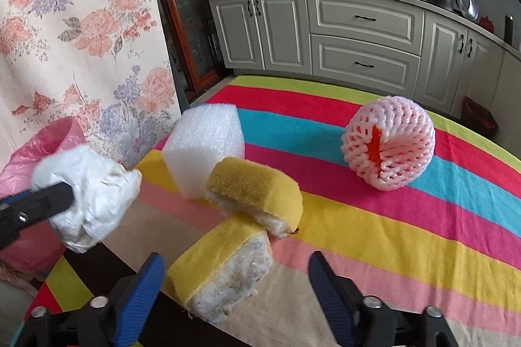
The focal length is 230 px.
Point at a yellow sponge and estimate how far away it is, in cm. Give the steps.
Pixel: (244, 185)
Opposite edges: (247, 213), (270, 167)
Apparent size = sqrt((270 - 247)^2 + (213 - 167)^2) = 51 px
Real size: about 2.8 cm
Distance from the camera = focal length * real size / apparent size = 230 * 2.8 / 51 = 12.6 cm
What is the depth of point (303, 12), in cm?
106.4
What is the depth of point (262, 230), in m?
0.12
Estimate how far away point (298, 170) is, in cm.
21.1
